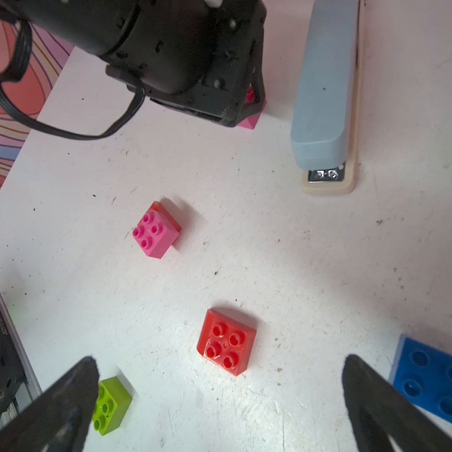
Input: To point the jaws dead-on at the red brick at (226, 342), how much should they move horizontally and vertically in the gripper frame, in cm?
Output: 0.2 cm right / 8.1 cm down
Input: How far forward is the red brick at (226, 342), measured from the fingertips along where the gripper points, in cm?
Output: 8.1 cm
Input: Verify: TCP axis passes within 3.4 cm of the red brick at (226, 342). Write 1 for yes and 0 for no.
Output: 0
